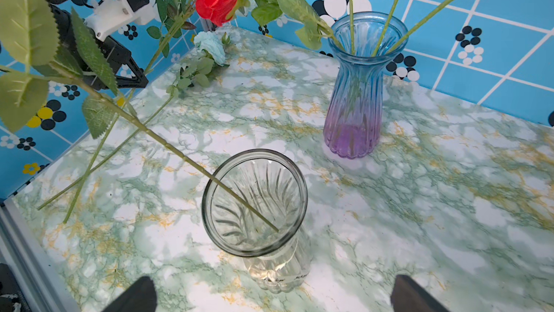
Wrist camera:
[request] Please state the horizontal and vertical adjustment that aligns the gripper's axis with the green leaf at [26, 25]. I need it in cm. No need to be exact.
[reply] Left by 14cm; up by 8cm
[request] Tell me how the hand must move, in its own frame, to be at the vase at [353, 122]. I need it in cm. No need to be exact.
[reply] Right by 14cm; down by 6cm; forward by 32cm
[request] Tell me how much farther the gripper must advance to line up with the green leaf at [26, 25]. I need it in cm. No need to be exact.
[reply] 10cm
